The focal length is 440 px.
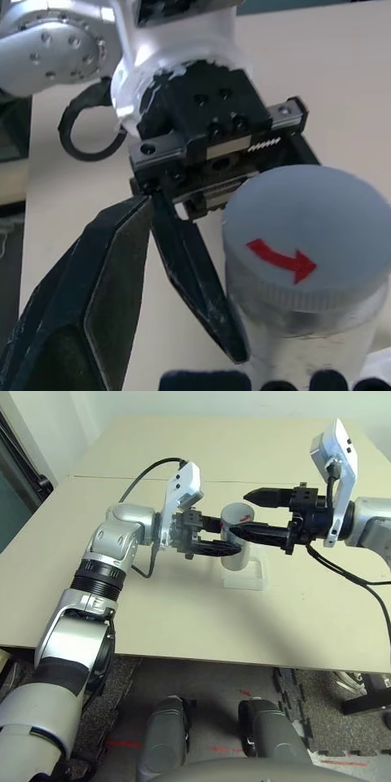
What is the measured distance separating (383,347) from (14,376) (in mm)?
291

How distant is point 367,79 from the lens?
0.577 metres

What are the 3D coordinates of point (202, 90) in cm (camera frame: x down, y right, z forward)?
(-4.2, 0.3, 17.3)

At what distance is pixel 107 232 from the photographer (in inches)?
4.00

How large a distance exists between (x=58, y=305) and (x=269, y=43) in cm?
65.8

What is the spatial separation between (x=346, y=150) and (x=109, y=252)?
0.419 metres

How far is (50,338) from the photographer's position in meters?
0.078

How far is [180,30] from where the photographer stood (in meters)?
0.181

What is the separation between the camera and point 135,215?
113 mm

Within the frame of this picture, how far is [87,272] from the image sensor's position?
0.091 meters

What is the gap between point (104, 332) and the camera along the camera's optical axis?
8.8cm

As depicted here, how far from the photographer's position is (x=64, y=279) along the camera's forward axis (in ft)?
0.295

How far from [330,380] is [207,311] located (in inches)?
3.57

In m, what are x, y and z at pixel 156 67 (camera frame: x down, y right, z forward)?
(-0.054, -0.016, 0.184)

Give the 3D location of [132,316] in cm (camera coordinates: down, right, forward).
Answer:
(2.9, -1.5, 10.6)

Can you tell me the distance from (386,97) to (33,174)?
43.2 cm

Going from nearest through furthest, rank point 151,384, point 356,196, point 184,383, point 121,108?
point 184,383 < point 356,196 < point 121,108 < point 151,384

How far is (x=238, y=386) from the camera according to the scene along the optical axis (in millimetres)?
62

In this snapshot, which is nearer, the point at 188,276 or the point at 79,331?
the point at 79,331

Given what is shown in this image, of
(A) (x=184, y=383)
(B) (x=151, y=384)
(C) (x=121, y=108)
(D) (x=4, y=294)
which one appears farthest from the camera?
(D) (x=4, y=294)

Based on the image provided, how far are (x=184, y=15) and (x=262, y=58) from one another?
0.493 meters

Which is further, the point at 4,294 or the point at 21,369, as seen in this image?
the point at 4,294

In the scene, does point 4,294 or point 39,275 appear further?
point 4,294
